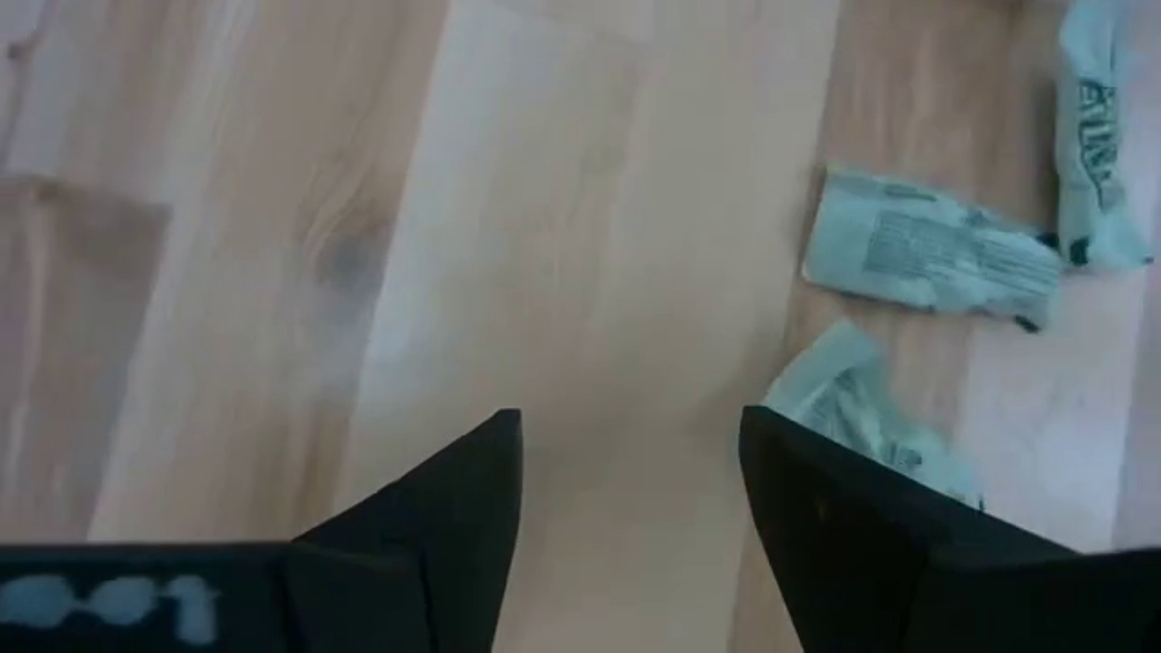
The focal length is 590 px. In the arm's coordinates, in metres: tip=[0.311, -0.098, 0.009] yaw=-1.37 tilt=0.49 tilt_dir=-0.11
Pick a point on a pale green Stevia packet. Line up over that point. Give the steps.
Pale green Stevia packet: at (1102, 243)
Spot straight below the gripper: (611, 429)
Error right in the picture ≈ 0.120 m
Error up in the picture ≈ 0.044 m
Picture right, in the arm's axes = (cos(yaw), sin(yaw)) = (cos(-1.37), sin(-1.37)) = (0.199, -0.980)
Picture up, in the arm's axes = (-sin(yaw), cos(yaw)) = (0.980, 0.199)
Move = error right × picture right + error up × picture up = 0.120 × (0.199, -0.980) + 0.044 × (0.980, 0.199) = (0.067, -0.109) m
New position = tip + move = (0.311, -0.098) + (0.067, -0.109) = (0.378, -0.207) m
Distance to move = √(0.067² + (-0.109)²) = 0.128 m
Lined up before the move (within 0.02 m)? 0.128 ≥ 0.02, so no
